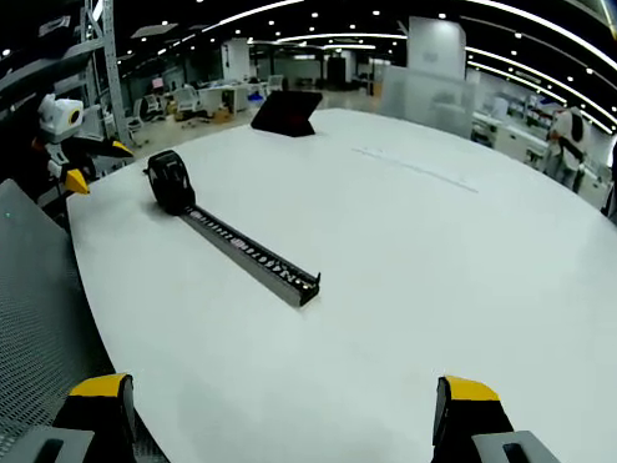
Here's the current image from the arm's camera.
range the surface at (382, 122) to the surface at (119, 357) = 89 cm
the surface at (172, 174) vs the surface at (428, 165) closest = the surface at (172, 174)
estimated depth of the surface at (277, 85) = 474 cm
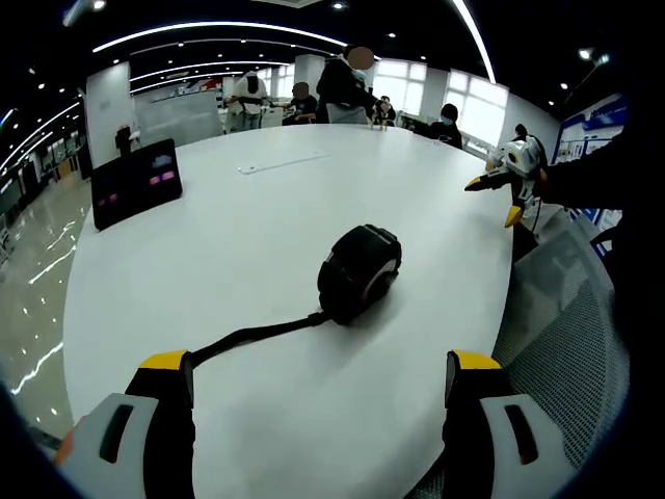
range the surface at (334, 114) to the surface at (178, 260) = 150 cm
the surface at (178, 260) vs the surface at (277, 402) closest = the surface at (277, 402)
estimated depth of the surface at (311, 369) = 17 cm
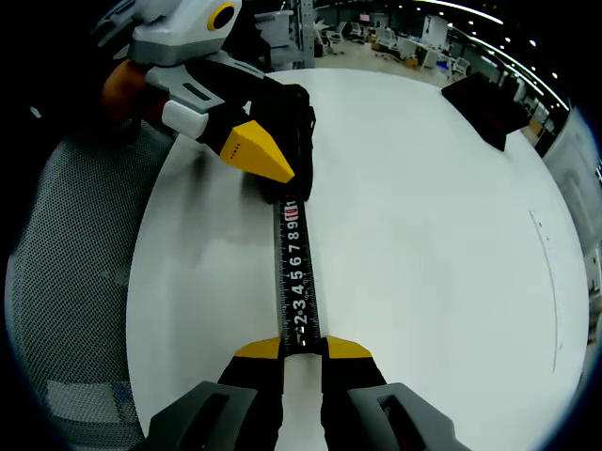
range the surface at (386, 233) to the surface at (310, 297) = 9 cm
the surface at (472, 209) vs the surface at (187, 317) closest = the surface at (187, 317)
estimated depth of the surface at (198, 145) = 24 cm
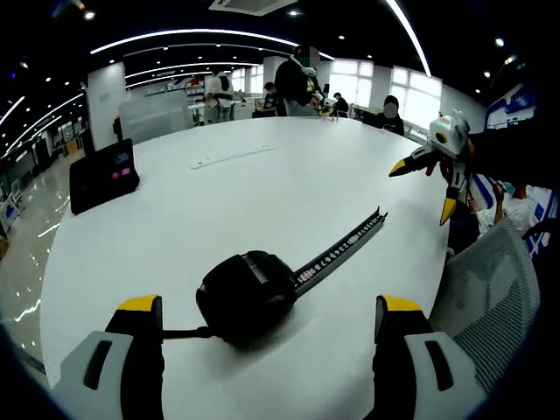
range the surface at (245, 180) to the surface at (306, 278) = 28 cm
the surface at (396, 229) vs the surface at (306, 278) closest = the surface at (306, 278)
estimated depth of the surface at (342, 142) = 78 cm
